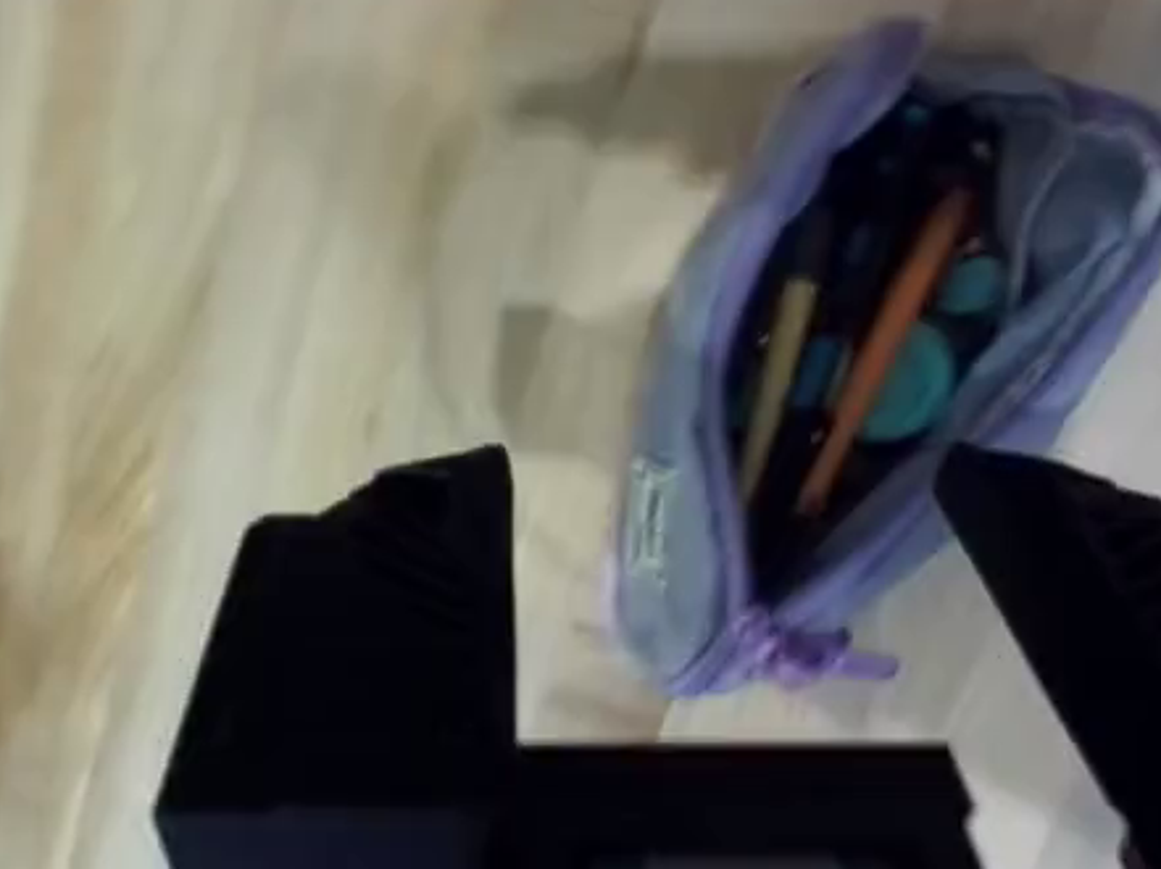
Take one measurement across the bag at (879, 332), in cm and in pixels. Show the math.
Physical size ≈ 20.3 cm
Endpoints: (658, 681), (1044, 74)
Apparent size = sqrt((1044 - 658)^2 + (681 - 74)^2) = 719 px
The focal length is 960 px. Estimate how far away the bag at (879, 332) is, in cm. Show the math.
Distance from the camera = focal length * physical size / apparent size = 960 * 20.3 / 719 = 27.1 cm
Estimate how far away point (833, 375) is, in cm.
29.6
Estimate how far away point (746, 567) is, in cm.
25.5
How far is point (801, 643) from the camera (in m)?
0.261
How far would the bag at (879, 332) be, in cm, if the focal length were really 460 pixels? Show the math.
Distance from the camera = focal length * physical size / apparent size = 460 * 20.3 / 719 = 13.0 cm
